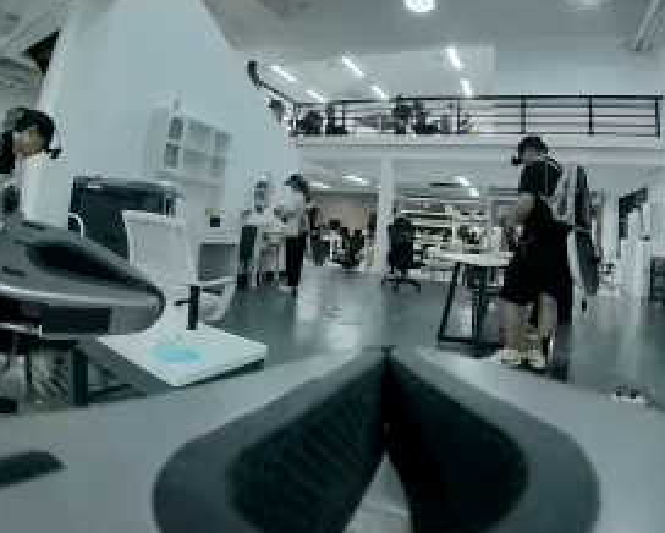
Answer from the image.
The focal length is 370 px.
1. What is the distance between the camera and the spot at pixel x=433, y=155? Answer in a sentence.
Along the camera's viewing axis, the spot at pixel x=433, y=155 is 6704 millimetres out.
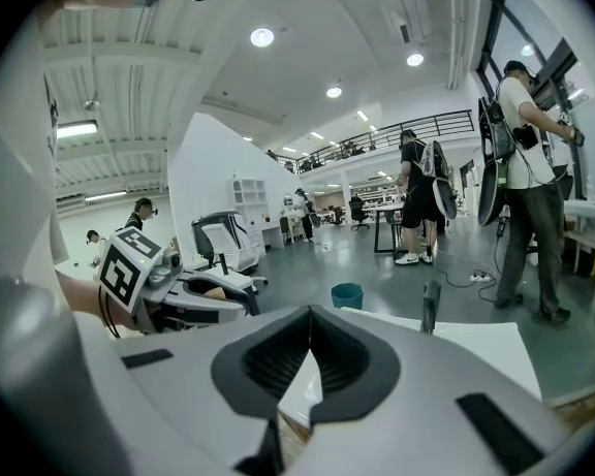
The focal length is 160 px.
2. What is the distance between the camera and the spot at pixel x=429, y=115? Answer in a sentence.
Along the camera's viewing axis, the spot at pixel x=429, y=115 is 3531 millimetres out.
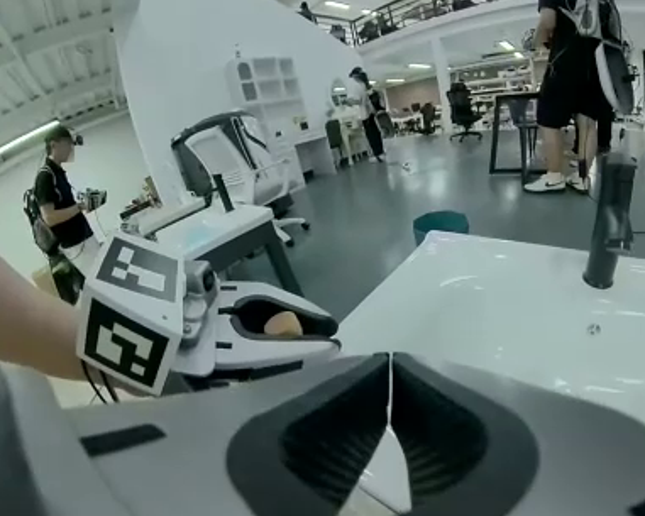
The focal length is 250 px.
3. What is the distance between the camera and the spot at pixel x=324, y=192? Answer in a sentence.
Along the camera's viewing axis, the spot at pixel x=324, y=192 is 3199 millimetres out.
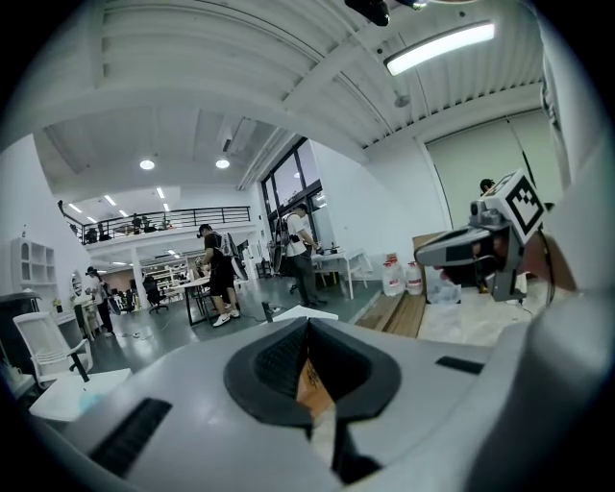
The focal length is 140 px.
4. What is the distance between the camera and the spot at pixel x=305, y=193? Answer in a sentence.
Along the camera's viewing axis, the spot at pixel x=305, y=193 is 4484 millimetres out.
